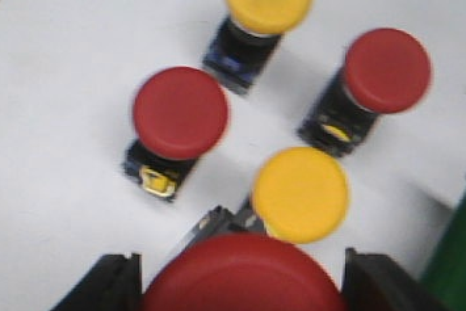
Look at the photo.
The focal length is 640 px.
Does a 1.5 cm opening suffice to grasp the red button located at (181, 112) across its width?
No.
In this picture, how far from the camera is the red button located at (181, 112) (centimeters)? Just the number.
24.5
